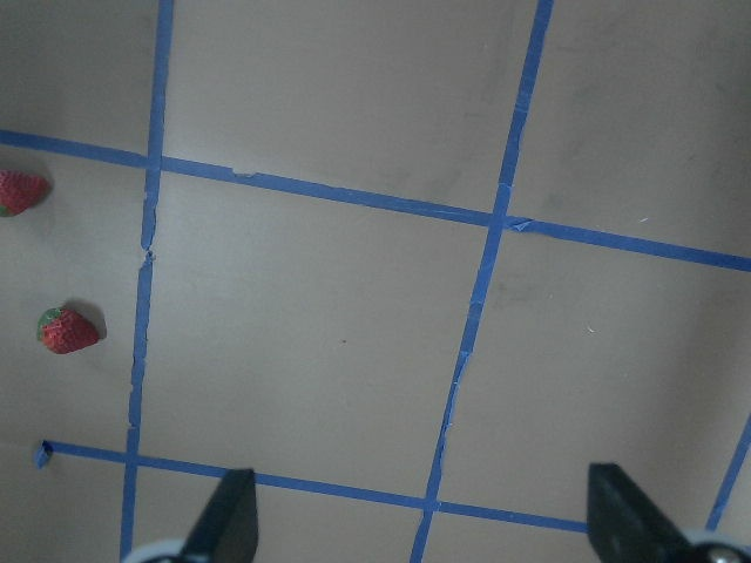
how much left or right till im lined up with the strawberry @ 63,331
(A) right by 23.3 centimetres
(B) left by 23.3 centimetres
(B)
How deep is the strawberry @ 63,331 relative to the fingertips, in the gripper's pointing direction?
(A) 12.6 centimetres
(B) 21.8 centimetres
(B)
